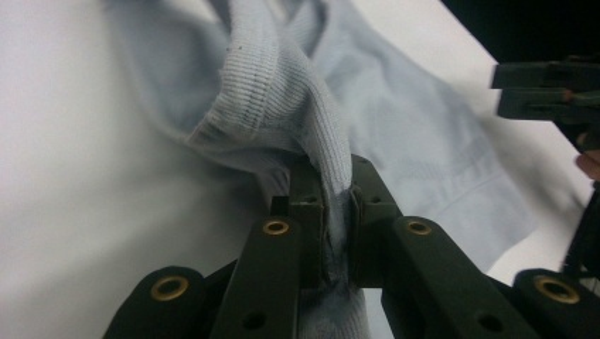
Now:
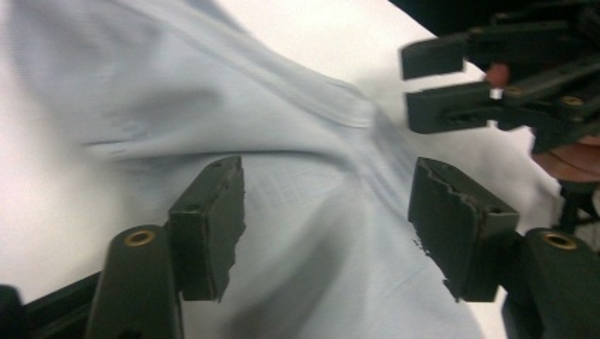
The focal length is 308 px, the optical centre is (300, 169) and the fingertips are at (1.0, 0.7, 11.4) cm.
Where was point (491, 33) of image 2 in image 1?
[566, 65]
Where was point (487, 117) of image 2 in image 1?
[558, 112]
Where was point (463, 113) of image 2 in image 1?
[541, 106]
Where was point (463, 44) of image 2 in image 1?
[542, 69]
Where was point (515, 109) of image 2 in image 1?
[580, 108]
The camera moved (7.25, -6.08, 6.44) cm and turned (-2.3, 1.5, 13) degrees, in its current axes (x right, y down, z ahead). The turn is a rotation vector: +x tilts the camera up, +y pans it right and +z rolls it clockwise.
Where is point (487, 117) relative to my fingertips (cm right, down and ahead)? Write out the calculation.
Match in image 1: (558, 112)
Lens distortion: small
Without the rotation = (558, 112) rotated by (2.3, -1.5, -13) degrees = (527, 45)
Shift in y = 45 - 117 = -72 px
Pixels from centre = 45 - 169 = -124 px
Depth = (focal length · move down - pixels from centre · move ahead) / shift = (308 · (-6.08) - (-124) · 6.44) / (-72) = (-1872.64 - (-798.56)) / (-72) = -1074.08 / (-72) = 14.9 cm
Right of the camera = (x - centre x) · depth / focal length = (487 - 300) · 14.9 / 308 = 9.0 cm
Down from the camera = (y - centre y) · depth / focal length = (117 - 169) · 14.9 / 308 = -2.5 cm
From the fingertips = (right, down, depth) - fingertips = (9.0, -2.5, 14.9) - (1.0, 0.7, 11.4) = (8.0, -3.2, 3.5) cm
Is that point where the fingertips would close? no
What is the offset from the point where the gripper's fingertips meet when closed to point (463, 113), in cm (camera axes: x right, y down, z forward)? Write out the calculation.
Match in image 1: (541, 106)
Lens distortion: small
Without the rotation = (541, 106) rotated by (2.3, -1.5, -13) degrees = (510, 43)
Shift in y = 43 - 113 = -70 px
Pixels from centre = 43 - 169 = -126 px
Depth = (focal length · move down - pixels from centre · move ahead) / shift = (308 · (-6.08) - (-126) · 6.44) / (-70) = (-1872.64 - (-811.44)) / (-70) = -1061.2 / (-70) = 15.2 cm
Right of the camera = (x - centre x) · depth / focal length = (463 - 300) · 15.2 / 308 = 8.0 cm
Down from the camera = (y - centre y) · depth / focal length = (113 - 169) · 15.2 / 308 = -2.8 cm
From the fingertips = (right, down, depth) - fingertips = (8.0, -2.8, 15.2) - (1.0, 0.7, 11.4) = (7.0, -3.5, 3.8) cm
Is that point where the fingertips would close? no
